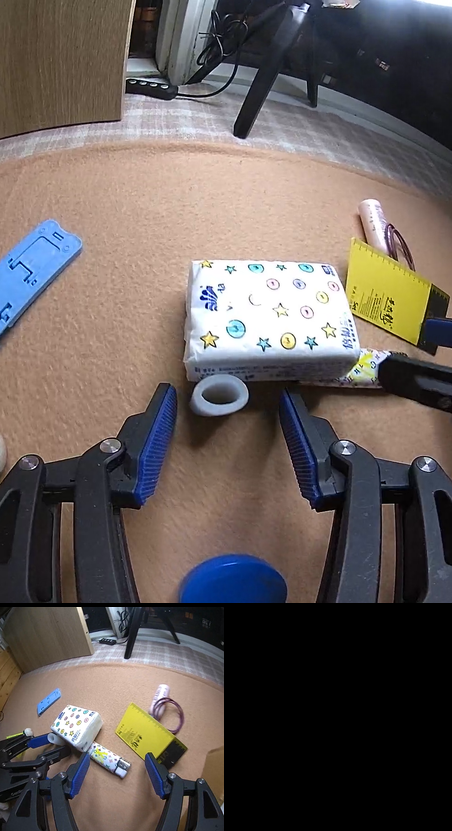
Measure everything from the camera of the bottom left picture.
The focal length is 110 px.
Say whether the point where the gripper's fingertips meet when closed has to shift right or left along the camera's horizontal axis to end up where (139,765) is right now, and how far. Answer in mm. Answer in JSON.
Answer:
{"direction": "right", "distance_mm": 29}

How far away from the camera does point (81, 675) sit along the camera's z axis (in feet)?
0.776

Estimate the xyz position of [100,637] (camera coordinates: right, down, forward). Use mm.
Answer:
(-46, -311, 314)

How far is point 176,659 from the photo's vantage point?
19.1 centimetres

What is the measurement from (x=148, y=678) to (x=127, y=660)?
0.272 ft

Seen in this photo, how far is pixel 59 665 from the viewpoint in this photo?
31.1 centimetres

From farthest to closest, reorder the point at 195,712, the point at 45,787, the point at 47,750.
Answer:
the point at 47,750, the point at 195,712, the point at 45,787

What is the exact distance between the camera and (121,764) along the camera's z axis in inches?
4.89

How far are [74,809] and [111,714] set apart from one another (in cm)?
17.1

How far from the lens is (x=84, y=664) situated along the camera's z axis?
0.255 m

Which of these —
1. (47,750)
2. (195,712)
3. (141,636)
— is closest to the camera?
(195,712)

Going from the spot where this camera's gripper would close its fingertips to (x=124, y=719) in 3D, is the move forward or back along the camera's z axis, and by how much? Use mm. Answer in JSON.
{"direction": "forward", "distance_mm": 23}

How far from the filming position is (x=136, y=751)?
0.134 m

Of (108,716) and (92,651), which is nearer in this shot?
(108,716)

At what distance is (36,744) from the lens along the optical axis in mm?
146

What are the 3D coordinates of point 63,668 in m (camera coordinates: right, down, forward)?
(-0.153, -0.162, 0.285)

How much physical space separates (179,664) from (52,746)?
320 millimetres

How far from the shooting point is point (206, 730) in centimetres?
11.5

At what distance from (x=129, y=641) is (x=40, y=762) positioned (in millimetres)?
277

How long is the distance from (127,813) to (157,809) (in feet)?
0.137

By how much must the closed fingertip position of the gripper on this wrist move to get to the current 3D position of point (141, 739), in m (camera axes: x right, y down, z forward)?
(0.032, -0.019, 0.006)

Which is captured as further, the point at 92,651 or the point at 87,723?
the point at 92,651

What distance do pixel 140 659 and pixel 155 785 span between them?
9.54 inches

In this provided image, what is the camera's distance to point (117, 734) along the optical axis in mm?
152

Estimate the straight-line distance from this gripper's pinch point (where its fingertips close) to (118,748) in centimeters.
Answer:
1.9

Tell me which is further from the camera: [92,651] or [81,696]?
[92,651]

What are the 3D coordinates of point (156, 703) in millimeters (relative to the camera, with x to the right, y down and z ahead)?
(60, -21, 135)
